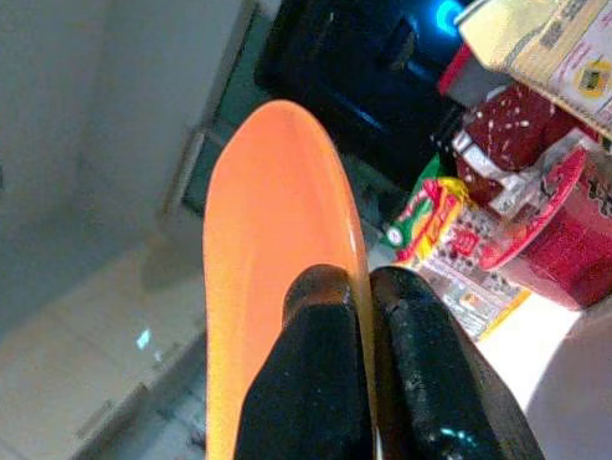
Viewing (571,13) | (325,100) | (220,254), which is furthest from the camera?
(325,100)

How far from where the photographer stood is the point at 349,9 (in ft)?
1.987

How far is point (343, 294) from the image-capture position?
80mm

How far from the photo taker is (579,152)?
0.389 m

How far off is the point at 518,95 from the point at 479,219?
128mm

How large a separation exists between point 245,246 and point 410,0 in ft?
1.511

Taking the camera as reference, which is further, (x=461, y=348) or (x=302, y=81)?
(x=302, y=81)

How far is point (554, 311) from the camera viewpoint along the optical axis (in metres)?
0.443

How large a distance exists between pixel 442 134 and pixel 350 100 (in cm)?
12.7

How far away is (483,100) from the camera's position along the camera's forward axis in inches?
19.08

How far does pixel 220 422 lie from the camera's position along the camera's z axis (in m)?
0.235

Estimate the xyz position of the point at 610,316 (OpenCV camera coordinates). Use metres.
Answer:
(0.219, 0.062, 0.351)

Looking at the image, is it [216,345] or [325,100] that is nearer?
[216,345]

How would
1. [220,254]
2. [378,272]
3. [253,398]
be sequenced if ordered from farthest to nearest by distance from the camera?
[220,254]
[378,272]
[253,398]

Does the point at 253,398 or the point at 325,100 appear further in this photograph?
the point at 325,100

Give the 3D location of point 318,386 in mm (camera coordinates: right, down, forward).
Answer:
(2, 19, 60)

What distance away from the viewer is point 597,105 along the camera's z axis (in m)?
0.331

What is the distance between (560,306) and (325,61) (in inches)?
15.92

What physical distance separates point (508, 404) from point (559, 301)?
15.59 inches

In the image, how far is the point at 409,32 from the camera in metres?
0.584

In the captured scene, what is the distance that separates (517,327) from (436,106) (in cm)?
27.3

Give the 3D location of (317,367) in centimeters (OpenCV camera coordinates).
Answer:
(0.1, 1.7, 6.3)

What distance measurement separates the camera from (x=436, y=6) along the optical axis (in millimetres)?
561
